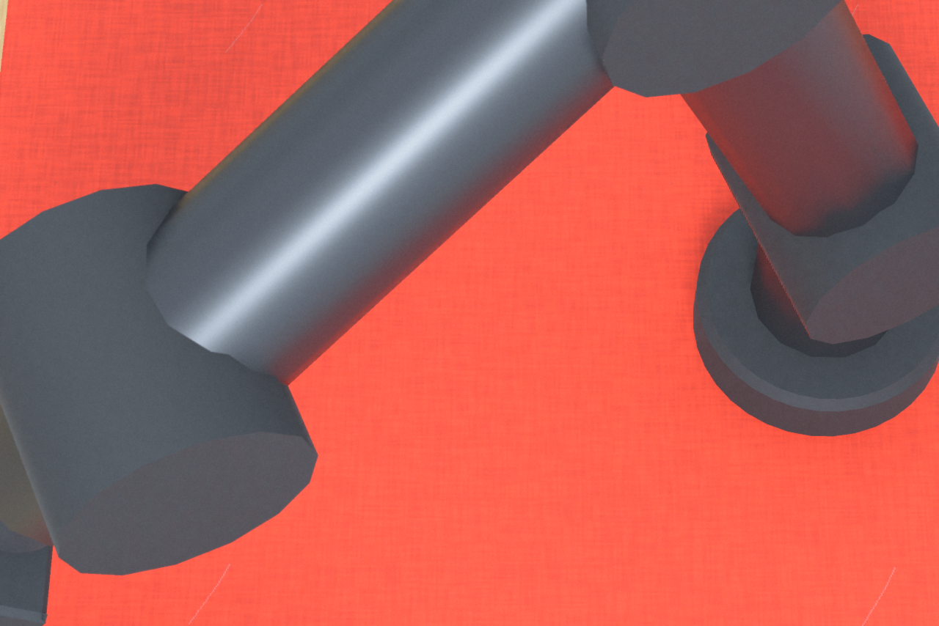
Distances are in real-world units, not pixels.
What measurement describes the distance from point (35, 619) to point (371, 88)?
24.4 cm

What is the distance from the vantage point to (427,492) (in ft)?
3.556

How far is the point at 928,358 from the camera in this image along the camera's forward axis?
1.070 meters

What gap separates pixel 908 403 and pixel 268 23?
352 millimetres

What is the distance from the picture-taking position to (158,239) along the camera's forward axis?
2.504ft

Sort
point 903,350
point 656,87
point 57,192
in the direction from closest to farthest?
point 656,87 < point 903,350 < point 57,192

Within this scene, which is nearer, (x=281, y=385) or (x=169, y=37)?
(x=281, y=385)

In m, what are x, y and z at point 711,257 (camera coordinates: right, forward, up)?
(0.106, 1.092, 0.024)

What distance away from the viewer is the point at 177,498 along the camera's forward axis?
29.90 inches

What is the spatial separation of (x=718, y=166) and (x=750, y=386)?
0.342 feet

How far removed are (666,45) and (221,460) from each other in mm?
181

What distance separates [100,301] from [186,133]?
420 mm

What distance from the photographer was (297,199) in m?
0.744

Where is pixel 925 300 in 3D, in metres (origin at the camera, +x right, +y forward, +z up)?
(0.184, 1.010, 0.005)

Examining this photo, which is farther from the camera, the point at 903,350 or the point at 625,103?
the point at 625,103

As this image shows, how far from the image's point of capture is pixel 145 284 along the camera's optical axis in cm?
75.7

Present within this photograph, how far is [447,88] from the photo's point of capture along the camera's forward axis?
0.737 meters

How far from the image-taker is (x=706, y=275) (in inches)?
42.85

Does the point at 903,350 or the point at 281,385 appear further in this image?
the point at 903,350

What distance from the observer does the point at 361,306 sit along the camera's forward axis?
76.5 cm

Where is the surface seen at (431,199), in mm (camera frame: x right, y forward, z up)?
(-11, 748, 34)

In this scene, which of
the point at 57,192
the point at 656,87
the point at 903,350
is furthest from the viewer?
the point at 57,192

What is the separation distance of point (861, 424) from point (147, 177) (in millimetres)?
345
